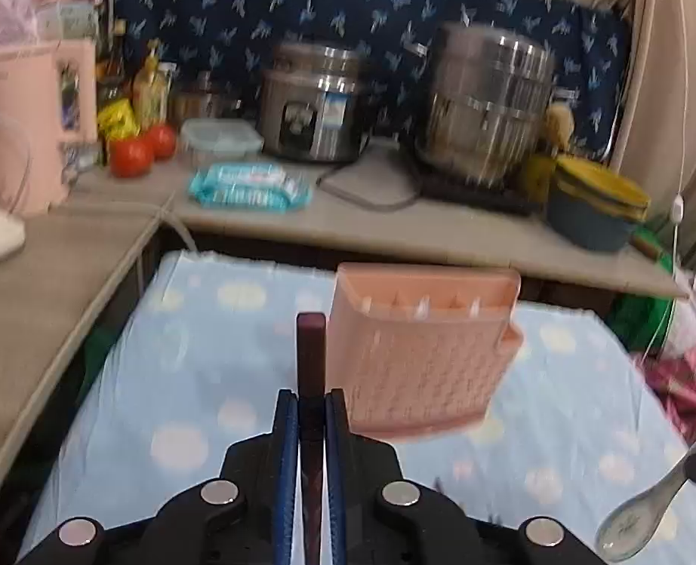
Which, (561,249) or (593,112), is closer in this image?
(561,249)

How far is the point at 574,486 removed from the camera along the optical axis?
39.6 cm

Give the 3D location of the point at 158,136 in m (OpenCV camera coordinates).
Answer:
(-0.377, -0.294, 0.843)

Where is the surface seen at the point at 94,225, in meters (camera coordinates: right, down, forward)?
(-0.342, -0.078, 0.561)

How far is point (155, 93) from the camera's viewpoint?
37.39 inches

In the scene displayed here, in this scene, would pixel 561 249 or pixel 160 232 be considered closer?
pixel 160 232

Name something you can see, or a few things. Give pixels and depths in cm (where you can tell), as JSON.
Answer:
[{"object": "dark red chopstick", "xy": [311, 364]}, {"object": "wooden counter", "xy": [7, 336], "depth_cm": 35.4}]

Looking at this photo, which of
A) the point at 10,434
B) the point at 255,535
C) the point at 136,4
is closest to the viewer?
the point at 255,535

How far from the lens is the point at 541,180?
104.2 cm

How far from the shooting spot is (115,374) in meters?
0.404

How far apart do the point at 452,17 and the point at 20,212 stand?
108.2 centimetres

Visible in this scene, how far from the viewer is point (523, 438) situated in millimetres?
445

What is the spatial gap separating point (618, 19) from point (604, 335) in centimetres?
99.7

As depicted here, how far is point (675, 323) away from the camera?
0.935 meters

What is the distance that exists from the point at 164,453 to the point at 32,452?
0.126m

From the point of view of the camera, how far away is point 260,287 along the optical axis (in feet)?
1.910

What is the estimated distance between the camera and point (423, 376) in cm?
38.5

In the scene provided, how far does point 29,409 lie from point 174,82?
103.7cm
